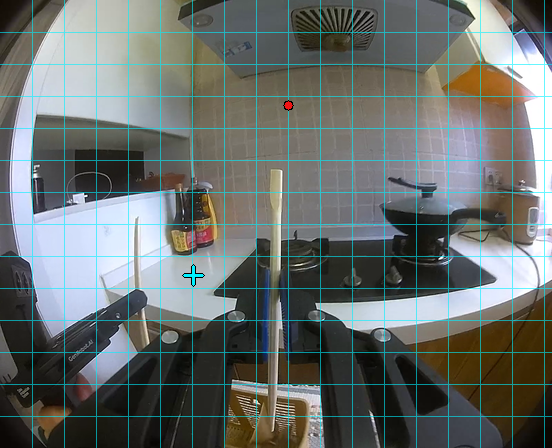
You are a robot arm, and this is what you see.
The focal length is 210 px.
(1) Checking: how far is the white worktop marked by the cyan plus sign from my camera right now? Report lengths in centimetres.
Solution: 57.7
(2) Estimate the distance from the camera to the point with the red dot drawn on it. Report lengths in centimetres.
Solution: 80.7
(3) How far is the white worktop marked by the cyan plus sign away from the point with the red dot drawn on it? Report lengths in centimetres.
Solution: 75.9
